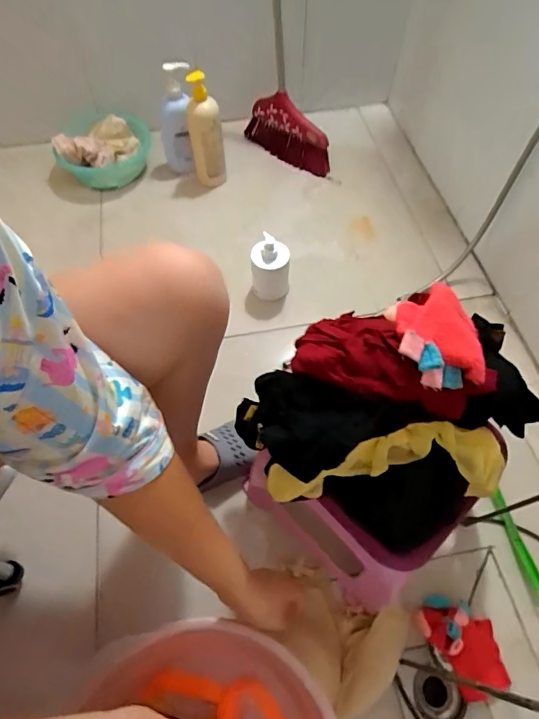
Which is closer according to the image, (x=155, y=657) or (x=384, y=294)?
(x=155, y=657)

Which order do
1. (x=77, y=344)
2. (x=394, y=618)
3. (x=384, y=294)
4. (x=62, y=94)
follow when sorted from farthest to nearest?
(x=62, y=94), (x=384, y=294), (x=394, y=618), (x=77, y=344)

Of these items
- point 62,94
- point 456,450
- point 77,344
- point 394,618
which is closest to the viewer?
point 77,344

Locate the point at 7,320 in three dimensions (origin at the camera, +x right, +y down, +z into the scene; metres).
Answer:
(-0.160, -0.024, 0.268)

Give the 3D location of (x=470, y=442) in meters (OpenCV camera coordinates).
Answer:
(0.216, 0.089, 0.470)

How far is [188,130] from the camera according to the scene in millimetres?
1114

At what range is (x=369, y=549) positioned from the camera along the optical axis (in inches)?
20.20

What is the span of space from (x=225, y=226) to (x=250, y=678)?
3.060 feet

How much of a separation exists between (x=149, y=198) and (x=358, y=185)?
22.61 inches

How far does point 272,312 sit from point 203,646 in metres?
0.663

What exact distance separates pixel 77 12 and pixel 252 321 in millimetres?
932

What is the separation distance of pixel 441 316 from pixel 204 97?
0.896 metres

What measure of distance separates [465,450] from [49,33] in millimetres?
1443

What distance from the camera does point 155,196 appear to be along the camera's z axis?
1198mm

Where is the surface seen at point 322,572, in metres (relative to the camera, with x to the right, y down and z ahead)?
(0.092, 0.369, 0.760)

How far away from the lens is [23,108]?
1.293 meters

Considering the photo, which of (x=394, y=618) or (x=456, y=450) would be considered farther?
(x=394, y=618)

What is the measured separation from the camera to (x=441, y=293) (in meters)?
0.451

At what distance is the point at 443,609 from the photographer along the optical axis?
2.305 ft

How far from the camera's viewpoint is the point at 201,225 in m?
1.118

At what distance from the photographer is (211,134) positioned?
3.578 ft

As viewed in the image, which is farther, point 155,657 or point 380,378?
point 155,657

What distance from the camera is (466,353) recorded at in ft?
1.405
